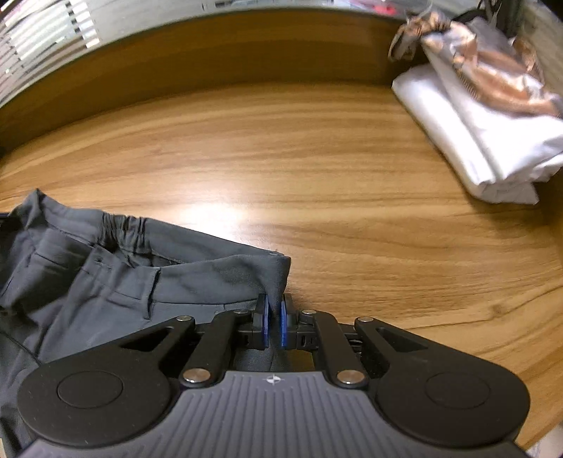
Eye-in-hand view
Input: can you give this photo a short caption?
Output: gripper over dark clothing on a wooden table
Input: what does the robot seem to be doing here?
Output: handling or folding a dark grey garment
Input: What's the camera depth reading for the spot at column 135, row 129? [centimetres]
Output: ~29.8cm
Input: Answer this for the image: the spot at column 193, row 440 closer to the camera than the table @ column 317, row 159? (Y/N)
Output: Y
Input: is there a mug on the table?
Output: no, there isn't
